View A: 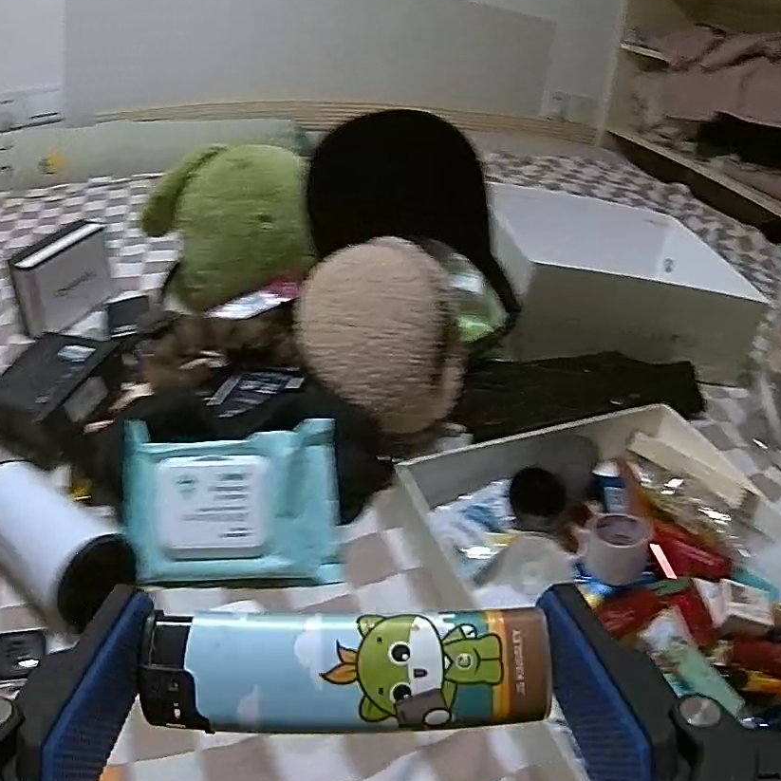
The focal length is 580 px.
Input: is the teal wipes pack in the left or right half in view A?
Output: left
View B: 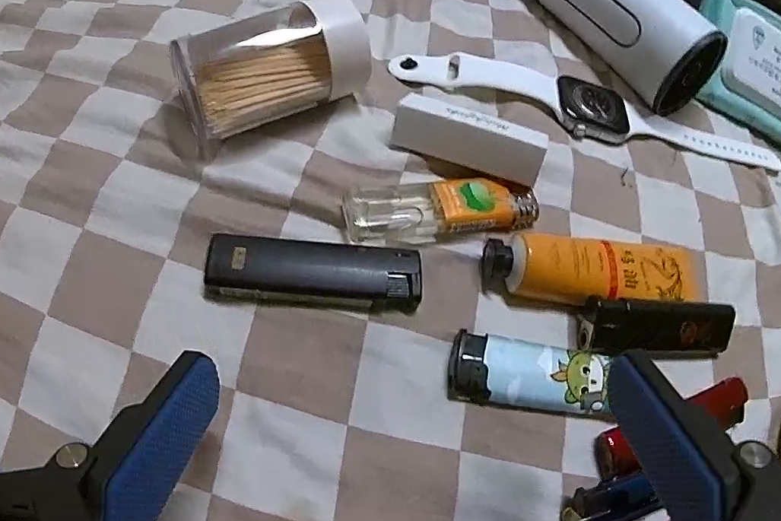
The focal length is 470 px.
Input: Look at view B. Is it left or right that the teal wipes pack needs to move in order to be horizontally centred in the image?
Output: left
